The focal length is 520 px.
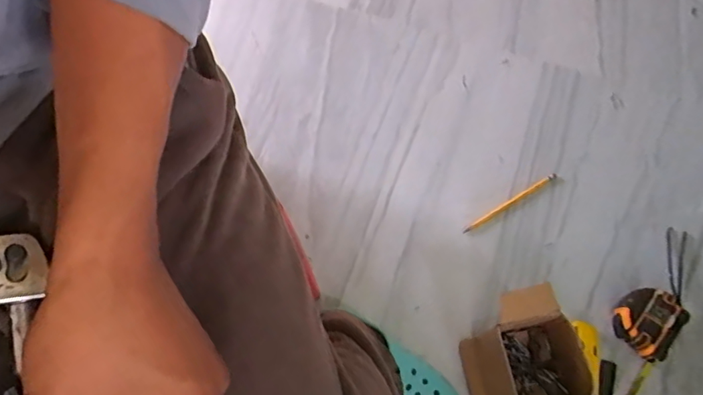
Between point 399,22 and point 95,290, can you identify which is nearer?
point 95,290

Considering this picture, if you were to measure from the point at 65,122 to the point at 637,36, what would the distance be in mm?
944

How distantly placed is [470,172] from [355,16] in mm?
383

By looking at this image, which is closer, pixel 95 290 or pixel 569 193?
pixel 95 290

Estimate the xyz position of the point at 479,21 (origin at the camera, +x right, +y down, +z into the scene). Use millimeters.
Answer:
(252, -345, 1024)

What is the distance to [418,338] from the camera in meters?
0.781

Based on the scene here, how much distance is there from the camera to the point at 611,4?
0.981 metres

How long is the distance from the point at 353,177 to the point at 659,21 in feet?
1.918

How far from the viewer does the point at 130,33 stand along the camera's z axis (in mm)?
211

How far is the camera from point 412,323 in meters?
0.789

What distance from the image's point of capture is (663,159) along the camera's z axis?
2.978 ft

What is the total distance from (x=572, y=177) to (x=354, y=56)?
17.67 inches

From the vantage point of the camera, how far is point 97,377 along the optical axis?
0.203 metres

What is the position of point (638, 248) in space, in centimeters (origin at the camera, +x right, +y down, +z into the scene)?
(47.5, 8.4, 86.4)

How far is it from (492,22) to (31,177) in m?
0.924

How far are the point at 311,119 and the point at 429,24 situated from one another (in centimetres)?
31.3

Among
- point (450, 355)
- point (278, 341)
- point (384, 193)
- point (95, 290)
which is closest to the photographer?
point (95, 290)

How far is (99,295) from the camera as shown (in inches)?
7.91

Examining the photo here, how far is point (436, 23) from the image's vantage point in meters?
1.013

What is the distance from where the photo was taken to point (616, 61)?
36.81 inches

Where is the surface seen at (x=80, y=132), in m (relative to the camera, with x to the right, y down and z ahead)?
(-0.109, -0.026, 0.209)

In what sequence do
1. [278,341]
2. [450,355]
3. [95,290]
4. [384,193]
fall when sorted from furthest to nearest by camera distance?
[384,193] → [450,355] → [278,341] → [95,290]
